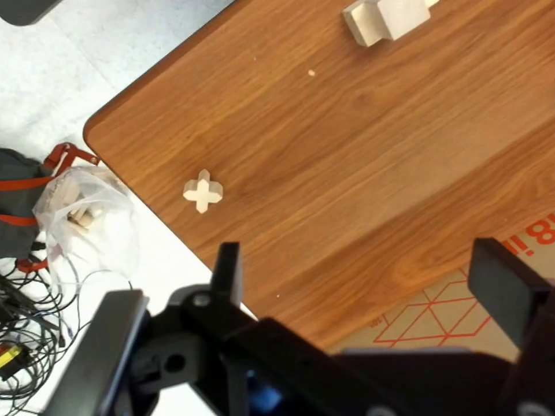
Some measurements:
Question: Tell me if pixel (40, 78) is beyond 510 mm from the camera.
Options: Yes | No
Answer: Yes

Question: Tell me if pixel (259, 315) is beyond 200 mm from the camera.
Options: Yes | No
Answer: Yes

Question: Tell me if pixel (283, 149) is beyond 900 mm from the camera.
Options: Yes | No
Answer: No

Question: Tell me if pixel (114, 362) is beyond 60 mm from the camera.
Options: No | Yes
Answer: Yes

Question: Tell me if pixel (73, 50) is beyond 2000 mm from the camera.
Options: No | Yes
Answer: No

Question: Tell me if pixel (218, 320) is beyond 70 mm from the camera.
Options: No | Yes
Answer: Yes

